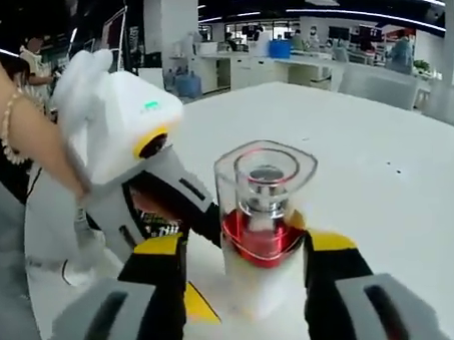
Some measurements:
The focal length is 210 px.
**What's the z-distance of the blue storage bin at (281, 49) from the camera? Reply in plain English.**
Somewhere near 2684 millimeters.

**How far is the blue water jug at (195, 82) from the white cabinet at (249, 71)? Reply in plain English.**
It comes to 1118 millimeters.

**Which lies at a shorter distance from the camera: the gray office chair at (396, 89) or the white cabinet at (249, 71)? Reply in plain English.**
The gray office chair is closer to the camera.

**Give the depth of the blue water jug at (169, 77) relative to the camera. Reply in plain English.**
That's 3932 millimeters.

